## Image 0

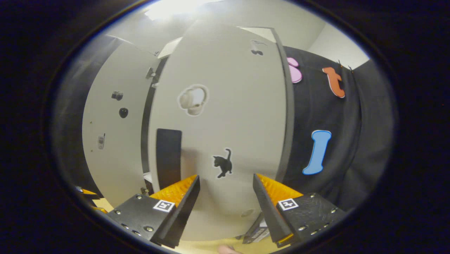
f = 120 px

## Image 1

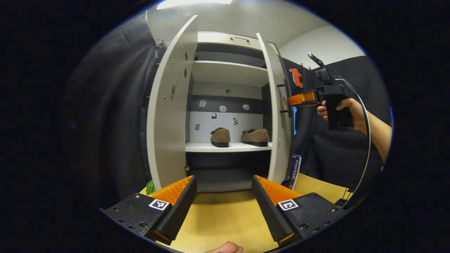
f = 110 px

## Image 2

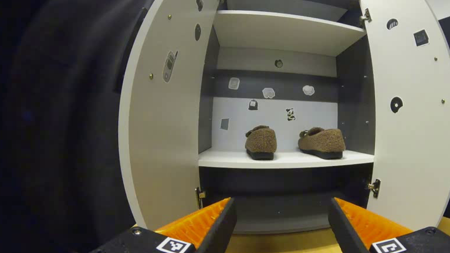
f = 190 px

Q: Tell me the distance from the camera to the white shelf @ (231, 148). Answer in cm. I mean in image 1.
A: 42.8 centimeters
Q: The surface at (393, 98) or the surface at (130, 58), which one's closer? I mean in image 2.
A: the surface at (130, 58)
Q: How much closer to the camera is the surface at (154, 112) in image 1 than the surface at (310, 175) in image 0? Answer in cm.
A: 33.8 centimeters
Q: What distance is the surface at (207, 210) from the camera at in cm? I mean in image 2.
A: 12.8 centimeters
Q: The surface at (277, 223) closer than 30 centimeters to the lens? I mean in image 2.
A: no
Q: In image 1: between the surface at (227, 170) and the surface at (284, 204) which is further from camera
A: the surface at (227, 170)
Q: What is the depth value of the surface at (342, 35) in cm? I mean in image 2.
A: 42.7 centimeters
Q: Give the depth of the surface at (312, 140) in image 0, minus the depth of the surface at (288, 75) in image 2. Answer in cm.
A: -14.9 centimeters
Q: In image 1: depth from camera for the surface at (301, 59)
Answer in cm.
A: 90.2 centimeters
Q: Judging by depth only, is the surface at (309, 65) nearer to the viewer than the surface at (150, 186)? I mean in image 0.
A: no
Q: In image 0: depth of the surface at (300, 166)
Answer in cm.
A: 50.4 centimeters
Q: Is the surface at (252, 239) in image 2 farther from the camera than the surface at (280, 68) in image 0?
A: yes
